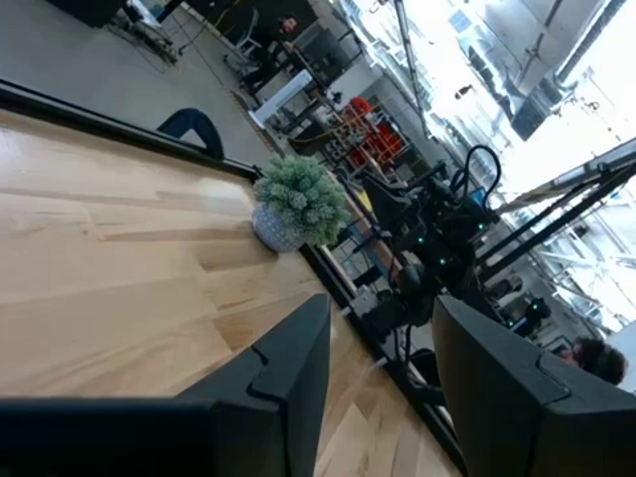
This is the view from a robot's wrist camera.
The distance from the camera to the point at (537,115) is 393 centimeters.
Of the two, the point at (60,233) and the point at (591,137), the one nearest the camera is the point at (60,233).
The point at (505,70) and the point at (591,137) are 116 centimeters apart.
Depth-wise, of the point at (573,40) and the point at (505,70), the nearer is the point at (573,40).
Seen from the camera, the point at (198,98) lies at a depth of 398 centimeters.
Seen from the camera, the point at (518,172) lies at a depth of 433 centimeters.
Going straight from the point at (573,40) to the point at (60,233) covers 393 centimeters.
